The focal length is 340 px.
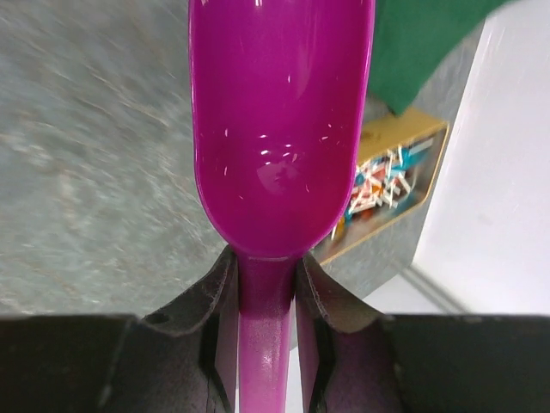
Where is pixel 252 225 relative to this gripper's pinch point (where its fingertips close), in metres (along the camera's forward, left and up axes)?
(-0.029, 0.006, 0.014)

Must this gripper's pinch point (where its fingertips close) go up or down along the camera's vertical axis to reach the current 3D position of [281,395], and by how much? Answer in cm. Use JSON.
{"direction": "down", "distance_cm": 5.6}

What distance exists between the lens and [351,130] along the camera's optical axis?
0.12 meters

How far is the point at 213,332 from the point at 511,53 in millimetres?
466

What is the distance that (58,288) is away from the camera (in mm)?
257

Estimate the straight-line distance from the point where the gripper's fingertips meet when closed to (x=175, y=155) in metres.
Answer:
0.14

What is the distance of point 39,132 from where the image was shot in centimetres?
19.3

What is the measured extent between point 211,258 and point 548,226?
1.403 feet

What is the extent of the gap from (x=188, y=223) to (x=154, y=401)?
25.6 cm

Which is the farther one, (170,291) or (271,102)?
(170,291)

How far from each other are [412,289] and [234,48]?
67.9cm

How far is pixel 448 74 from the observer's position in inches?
15.34

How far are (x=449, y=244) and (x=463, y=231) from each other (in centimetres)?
4.9

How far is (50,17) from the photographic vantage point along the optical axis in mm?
169

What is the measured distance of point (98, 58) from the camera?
0.19 metres

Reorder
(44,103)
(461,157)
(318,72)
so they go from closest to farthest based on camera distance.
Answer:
1. (318,72)
2. (44,103)
3. (461,157)

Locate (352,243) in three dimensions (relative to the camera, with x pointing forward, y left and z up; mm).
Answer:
(391, -92, -42)

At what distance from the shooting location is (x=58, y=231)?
0.23 metres

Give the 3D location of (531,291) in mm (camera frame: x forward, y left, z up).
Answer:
(489, -380, -123)

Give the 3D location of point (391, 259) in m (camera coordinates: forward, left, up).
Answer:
(0.610, -0.215, -0.094)

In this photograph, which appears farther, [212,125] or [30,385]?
[212,125]

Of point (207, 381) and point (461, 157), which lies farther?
point (461, 157)

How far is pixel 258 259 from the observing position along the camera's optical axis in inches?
4.77

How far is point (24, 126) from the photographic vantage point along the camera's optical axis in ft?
0.62

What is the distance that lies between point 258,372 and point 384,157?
0.30m

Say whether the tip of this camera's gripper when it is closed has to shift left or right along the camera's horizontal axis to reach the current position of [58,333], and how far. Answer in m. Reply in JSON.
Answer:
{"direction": "left", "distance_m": 0.019}

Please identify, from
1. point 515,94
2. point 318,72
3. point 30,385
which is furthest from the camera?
point 515,94
